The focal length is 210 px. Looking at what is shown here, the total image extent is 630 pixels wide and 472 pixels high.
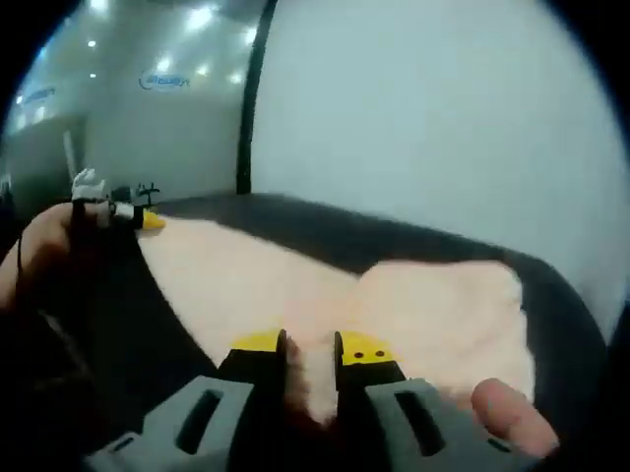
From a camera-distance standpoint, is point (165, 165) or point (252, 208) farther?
point (165, 165)

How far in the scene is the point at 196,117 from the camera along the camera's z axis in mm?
660

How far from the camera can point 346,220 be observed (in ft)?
1.64

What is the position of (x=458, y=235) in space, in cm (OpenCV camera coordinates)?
(38.6, 0.0, 46.4)

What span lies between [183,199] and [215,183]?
184 millimetres

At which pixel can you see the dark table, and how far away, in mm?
(325, 231), 403 mm

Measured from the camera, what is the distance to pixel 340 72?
55.5 centimetres

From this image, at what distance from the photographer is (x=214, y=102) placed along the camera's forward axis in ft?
2.26

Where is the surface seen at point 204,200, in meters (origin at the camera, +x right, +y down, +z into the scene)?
(-0.401, -0.129, 0.675)

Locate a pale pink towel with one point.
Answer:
(423, 305)

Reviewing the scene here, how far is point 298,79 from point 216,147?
1.505 feet

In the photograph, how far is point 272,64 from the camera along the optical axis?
0.71 m

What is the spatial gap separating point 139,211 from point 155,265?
11.7cm

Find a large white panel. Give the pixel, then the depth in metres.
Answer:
(443,118), 0.419 metres

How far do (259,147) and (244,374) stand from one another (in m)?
0.94

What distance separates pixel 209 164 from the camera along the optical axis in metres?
0.79

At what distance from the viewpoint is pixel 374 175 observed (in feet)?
1.95

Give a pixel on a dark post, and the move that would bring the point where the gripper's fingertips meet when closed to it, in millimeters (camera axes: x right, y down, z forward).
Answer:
[251,98], offset (-308, -701, 667)

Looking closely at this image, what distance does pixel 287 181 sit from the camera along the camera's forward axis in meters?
0.80

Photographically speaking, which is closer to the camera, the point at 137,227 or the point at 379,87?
the point at 137,227
